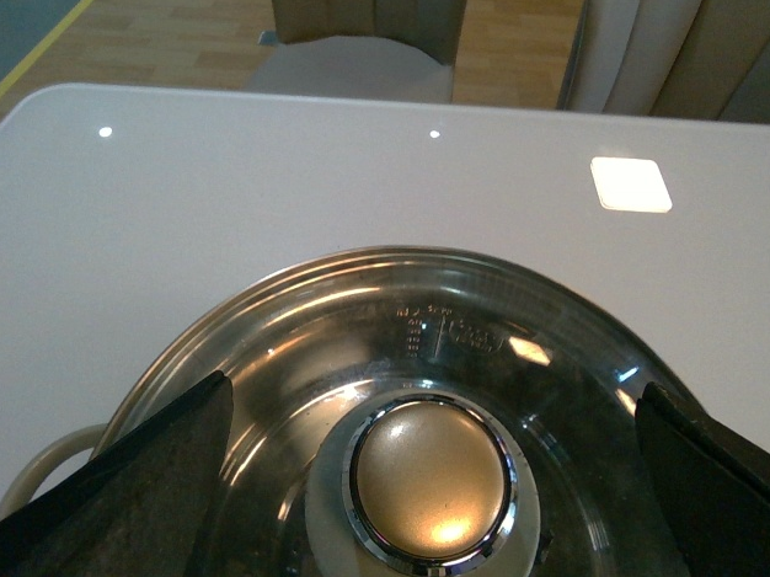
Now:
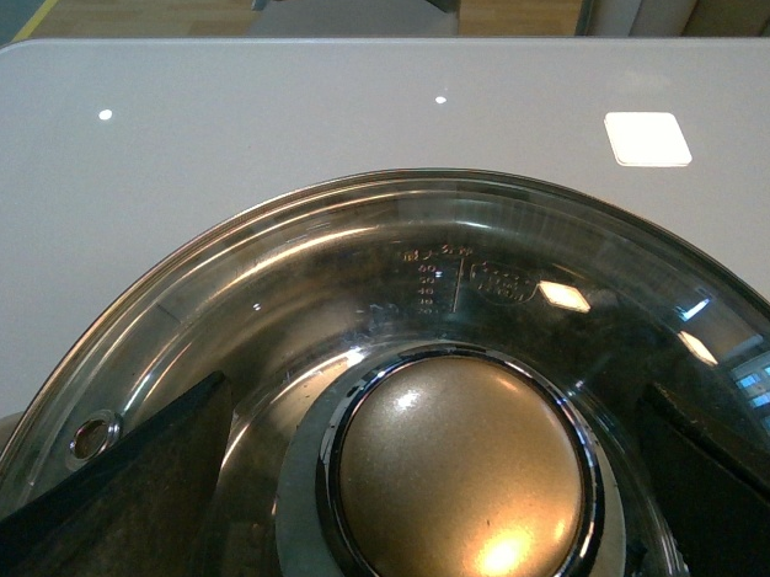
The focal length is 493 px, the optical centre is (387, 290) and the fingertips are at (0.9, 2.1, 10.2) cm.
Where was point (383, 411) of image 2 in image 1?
[384, 436]
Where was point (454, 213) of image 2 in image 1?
[439, 281]
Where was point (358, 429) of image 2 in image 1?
[368, 448]
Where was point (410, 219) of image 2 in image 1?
[403, 284]
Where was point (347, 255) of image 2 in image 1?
[351, 310]
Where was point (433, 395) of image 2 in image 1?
[416, 427]
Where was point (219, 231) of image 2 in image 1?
[247, 291]
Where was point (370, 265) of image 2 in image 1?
[369, 318]
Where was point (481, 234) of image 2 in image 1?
[460, 298]
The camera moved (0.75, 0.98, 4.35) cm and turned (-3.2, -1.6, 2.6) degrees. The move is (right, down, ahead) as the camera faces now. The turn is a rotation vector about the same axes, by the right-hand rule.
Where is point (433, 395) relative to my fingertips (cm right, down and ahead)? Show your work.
Same point in image 1: (416, 427)
Lens distortion: small
With the camera's turn undone = (416, 427) rotated by (3.2, 1.6, -2.6) degrees = (435, 396)
Parallax in x = 435 - 433 = 2 px, too small to triangulate
Estimated depth ~ 8.6 cm
Right of the camera = (x - centre x) * depth / focal length = (433 - 387) * 8.6 / 493 = 0.8 cm
Down from the camera = (y - centre y) * depth / focal length = (395 - 290) * 8.6 / 493 = 1.8 cm
Offset = (right, down, depth) - fingertips = (0.8, 1.8, 8.6) - (0.9, 2.1, 10.2) = (-0.1, -0.3, -1.6) cm
Between the fingers? maybe
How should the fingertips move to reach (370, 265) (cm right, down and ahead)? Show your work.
Same point in image 1: (369, 318)
Lens distortion: small
With the camera's turn undone = (369, 318) rotated by (3.2, 1.6, -2.6) degrees = (383, 291)
Parallax in y = 291 - 265 = 26 px
Pixels from centre = 291 - 290 = 1 px
Depth = (focal length * move down - pixels from centre * move ahead) / parallax = (493 * 0.98 - 1 * 4.35) / 26 = (483.14 - 4.35) / 26 = 478.79 / 26 = 18.4 cm
Right of the camera = (x - centre x) * depth / focal length = (370 - 387) * 18.4 / 493 = -0.6 cm
Down from the camera = (y - centre y) * depth / focal length = (265 - 290) * 18.4 / 493 = -0.9 cm
Offset = (right, down, depth) - fingertips = (-0.6, -0.9, 18.4) - (0.9, 2.1, 10.2) = (-1.5, -3.0, 8.2) cm
Between the fingers? no
